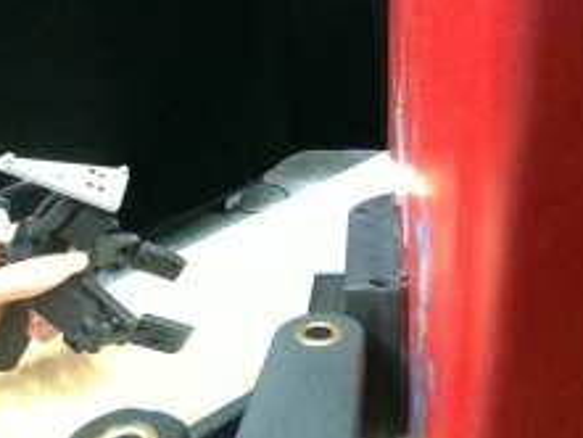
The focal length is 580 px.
Operator: Which is nearer to the camera, would you say: point (149, 357) or point (288, 193)? Tell me briefly.
Robot: In the depth comparison of point (149, 357) and point (288, 193), the closer one is point (149, 357).
Operator: What distance is point (254, 225) from the camera at? In meters, please. Tell me briefly.
Robot: Along the camera's viewing axis, point (254, 225) is 0.60 m out.
Operator: i need the depth for point (344, 106)
In meters, please. Tell me briefly.
Robot: The distance between the lens and point (344, 106) is 1.81 m.
Operator: Which object has the greater depth, point (373, 9) or point (112, 35)? Tell me briefly.
Robot: Of point (373, 9) and point (112, 35), the more distant from the viewpoint is point (373, 9).
Operator: How far is it from point (112, 35) over to point (149, 357)? In meters, please. Tell me briefly.
Robot: Point (112, 35) and point (149, 357) are 1.07 m apart.
